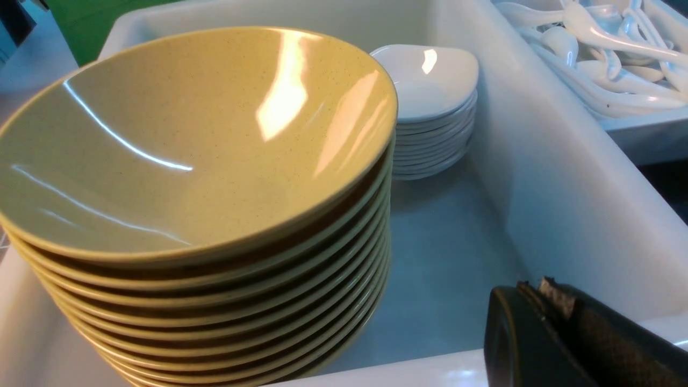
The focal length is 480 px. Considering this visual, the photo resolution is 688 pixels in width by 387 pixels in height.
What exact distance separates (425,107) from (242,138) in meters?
0.18

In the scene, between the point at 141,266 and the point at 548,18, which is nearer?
the point at 141,266

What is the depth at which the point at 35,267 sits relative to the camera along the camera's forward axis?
228 mm

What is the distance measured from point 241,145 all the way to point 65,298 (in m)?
0.16

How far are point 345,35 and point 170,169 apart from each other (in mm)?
339

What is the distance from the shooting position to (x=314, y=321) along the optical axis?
262 mm

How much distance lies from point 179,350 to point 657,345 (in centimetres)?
20.5

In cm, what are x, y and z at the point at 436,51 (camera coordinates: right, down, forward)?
(9.4, -15.4, 50.6)

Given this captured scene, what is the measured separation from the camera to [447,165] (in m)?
0.49

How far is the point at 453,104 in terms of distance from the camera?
0.44 metres

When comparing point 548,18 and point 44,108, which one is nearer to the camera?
point 44,108

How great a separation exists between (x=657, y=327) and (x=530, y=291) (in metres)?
0.16

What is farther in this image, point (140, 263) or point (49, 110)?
point (49, 110)

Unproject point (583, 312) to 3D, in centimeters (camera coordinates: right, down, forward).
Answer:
(4.9, 2.3, 10.0)

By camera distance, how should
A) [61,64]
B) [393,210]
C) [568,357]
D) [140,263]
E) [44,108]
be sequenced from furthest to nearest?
[61,64], [393,210], [44,108], [140,263], [568,357]

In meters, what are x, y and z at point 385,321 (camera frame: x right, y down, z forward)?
(0.033, 0.101, 0.401)

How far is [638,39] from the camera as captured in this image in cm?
52.6

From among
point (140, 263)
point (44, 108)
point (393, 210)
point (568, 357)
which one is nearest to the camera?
point (568, 357)

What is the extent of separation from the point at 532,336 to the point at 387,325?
1.037 ft

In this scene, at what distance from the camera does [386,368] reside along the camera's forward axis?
0.748 feet

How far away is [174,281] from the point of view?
8.03 inches

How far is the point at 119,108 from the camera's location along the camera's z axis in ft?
1.08

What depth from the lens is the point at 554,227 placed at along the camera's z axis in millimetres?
371
